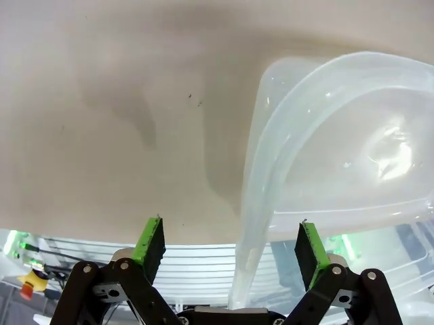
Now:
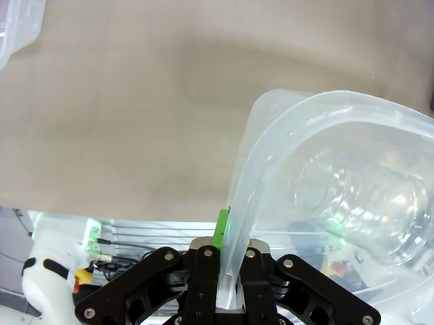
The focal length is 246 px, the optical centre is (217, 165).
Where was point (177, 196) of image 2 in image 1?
[14, 199]
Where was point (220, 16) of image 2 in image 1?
out of view
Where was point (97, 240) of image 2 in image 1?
[25, 246]
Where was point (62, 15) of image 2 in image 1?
out of view
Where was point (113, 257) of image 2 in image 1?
[45, 266]
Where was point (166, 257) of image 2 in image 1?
on the gripper
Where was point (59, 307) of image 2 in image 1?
out of view
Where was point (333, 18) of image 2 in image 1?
out of view
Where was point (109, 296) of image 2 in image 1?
on the gripper
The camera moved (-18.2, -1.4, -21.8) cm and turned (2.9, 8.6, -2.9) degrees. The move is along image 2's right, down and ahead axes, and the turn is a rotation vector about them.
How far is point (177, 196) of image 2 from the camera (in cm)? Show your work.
Match in image 1: (14, 199)
Lens distortion: too large to triangulate
Depth by eye ≈ 37.8 cm
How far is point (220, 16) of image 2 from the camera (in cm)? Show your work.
Match in image 1: out of view, so can't triangulate
Depth by eye ≈ 24.7 cm
